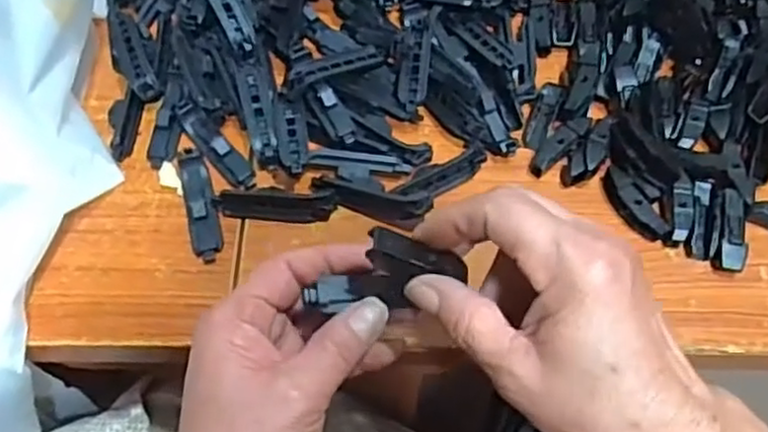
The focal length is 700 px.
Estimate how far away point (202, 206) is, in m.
0.428
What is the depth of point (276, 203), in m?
0.431
